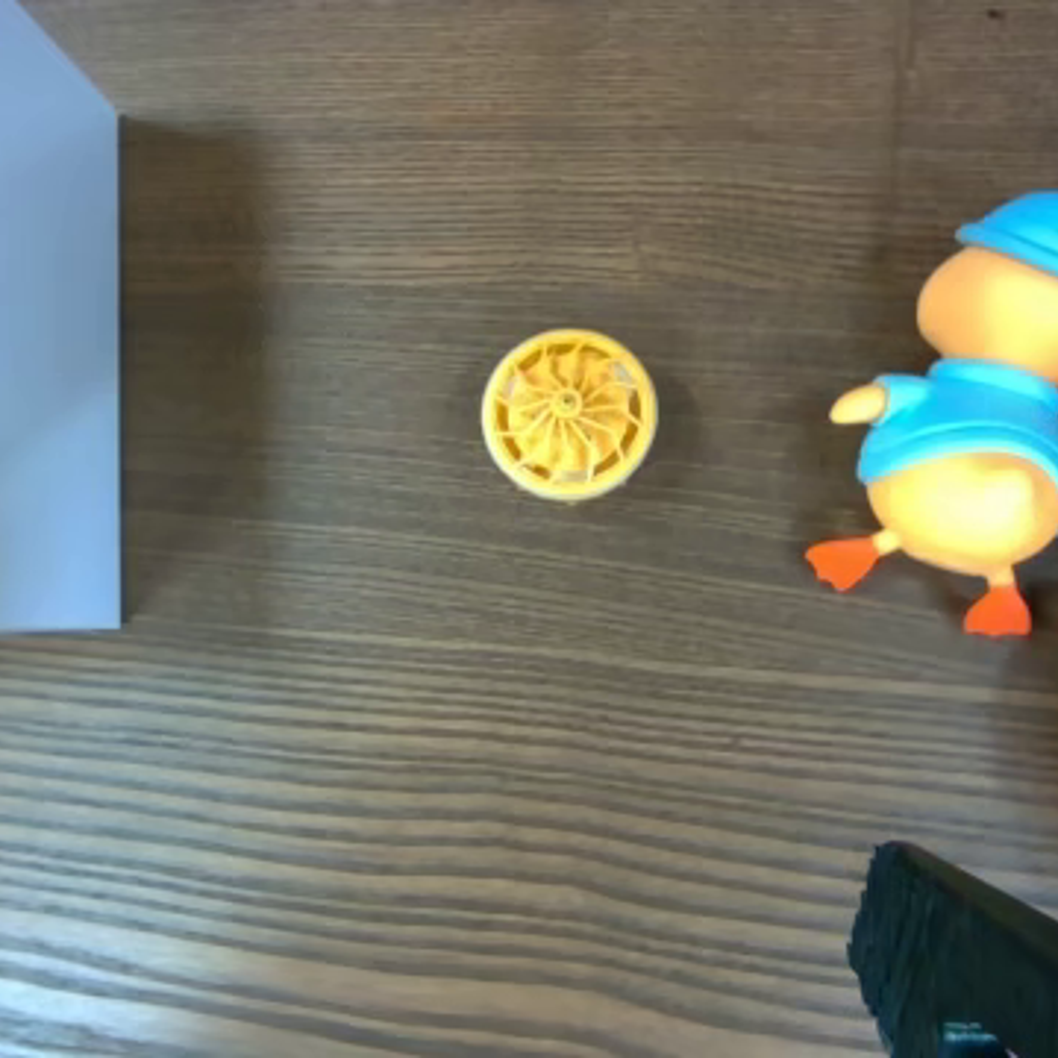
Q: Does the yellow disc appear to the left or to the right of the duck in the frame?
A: left
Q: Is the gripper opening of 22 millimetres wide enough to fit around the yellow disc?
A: nope
